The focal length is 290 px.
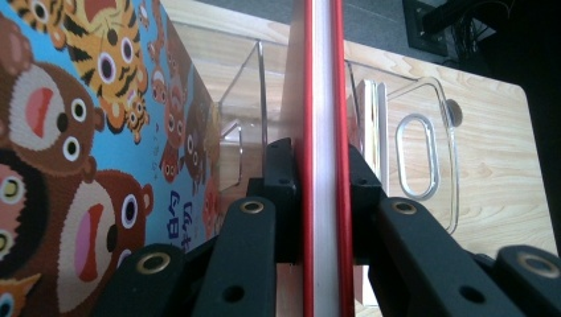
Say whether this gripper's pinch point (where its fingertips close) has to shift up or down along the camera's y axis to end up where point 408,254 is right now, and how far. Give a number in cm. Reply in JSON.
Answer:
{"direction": "down", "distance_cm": 1.8}

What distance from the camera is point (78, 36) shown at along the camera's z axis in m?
0.078

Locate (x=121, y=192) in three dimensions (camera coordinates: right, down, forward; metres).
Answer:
(-0.054, 0.011, 0.096)

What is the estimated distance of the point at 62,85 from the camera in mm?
71

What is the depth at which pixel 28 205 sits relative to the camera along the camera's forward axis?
0.197ft

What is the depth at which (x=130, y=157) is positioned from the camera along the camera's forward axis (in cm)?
10.4

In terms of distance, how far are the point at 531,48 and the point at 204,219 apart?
1.617m

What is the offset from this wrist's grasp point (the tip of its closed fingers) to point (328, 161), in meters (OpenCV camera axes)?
(0.004, -0.001, -0.031)

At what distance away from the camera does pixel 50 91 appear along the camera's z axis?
6.7 cm

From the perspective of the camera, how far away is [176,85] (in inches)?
6.32

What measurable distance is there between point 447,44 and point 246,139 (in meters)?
1.696

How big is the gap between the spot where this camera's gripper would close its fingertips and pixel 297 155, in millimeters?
19

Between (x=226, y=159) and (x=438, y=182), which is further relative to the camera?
(x=226, y=159)

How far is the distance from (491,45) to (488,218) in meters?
1.337

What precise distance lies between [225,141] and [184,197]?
14.9 centimetres

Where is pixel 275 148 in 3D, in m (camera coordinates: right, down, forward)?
(-0.002, -0.004, 0.110)

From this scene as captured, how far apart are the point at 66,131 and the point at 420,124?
468 millimetres

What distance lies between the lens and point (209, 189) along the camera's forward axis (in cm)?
24.0

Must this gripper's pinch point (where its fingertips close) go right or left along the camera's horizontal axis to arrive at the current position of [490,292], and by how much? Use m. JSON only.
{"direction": "right", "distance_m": 0.026}

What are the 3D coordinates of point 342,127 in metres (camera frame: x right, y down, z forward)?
(0.018, -0.009, 0.083)

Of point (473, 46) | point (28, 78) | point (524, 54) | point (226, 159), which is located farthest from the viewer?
point (473, 46)

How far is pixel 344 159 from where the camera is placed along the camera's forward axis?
0.080m

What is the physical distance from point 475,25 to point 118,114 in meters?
1.904

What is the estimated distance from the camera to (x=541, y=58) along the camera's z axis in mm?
1187

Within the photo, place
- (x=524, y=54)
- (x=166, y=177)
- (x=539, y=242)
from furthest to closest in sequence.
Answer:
(x=524, y=54)
(x=539, y=242)
(x=166, y=177)

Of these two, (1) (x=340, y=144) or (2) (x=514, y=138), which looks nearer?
(1) (x=340, y=144)

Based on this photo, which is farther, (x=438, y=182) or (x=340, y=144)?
(x=438, y=182)
